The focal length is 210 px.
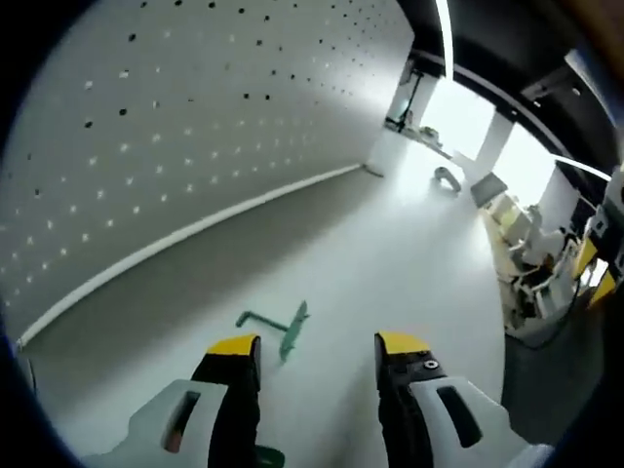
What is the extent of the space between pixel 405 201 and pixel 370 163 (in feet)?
0.581

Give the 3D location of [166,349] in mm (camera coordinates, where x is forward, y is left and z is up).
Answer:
(98, 100, -75)

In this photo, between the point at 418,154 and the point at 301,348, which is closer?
the point at 301,348

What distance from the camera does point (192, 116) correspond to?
0.114 meters

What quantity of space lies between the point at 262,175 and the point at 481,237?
499 millimetres

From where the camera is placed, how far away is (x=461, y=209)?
48.6 cm

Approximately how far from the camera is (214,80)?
10.7 cm

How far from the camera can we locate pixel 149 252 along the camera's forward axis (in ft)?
0.471

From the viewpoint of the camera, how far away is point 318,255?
0.205 meters

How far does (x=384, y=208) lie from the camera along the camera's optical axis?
12.72 inches

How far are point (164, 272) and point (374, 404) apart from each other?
19.3 centimetres

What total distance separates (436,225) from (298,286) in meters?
0.300

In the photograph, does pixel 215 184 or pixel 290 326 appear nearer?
pixel 290 326

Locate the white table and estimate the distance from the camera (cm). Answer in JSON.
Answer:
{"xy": [390, 253], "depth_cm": 23.8}

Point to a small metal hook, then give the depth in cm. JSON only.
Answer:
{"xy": [447, 179], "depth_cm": 64.5}

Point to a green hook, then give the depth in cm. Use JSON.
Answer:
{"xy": [289, 331], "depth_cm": 12.8}

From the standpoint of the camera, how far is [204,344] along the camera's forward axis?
11.2 cm

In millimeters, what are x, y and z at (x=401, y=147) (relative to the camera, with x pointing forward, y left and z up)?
(917, -441, 461)

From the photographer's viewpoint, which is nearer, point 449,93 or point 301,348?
point 301,348

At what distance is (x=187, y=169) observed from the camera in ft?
0.461
